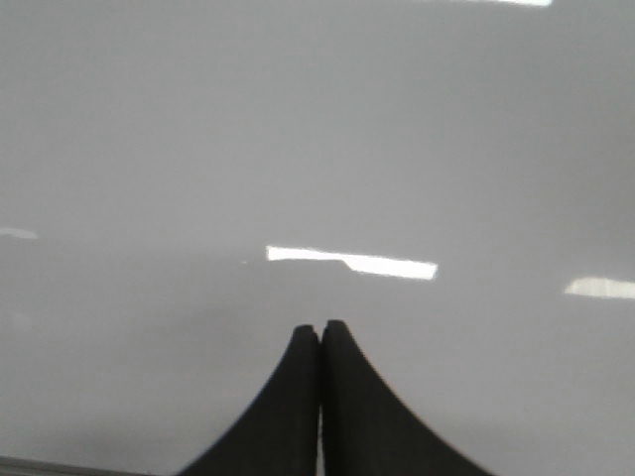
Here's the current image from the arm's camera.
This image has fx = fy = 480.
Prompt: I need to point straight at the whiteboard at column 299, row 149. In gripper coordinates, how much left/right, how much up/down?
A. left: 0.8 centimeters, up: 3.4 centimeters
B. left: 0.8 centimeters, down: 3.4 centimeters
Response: A

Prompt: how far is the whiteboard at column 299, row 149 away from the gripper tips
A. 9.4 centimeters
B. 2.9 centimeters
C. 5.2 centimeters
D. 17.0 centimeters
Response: A

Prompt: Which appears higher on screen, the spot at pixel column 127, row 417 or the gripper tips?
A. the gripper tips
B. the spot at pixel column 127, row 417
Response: A

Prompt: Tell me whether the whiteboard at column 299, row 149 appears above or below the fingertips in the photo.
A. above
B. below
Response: A

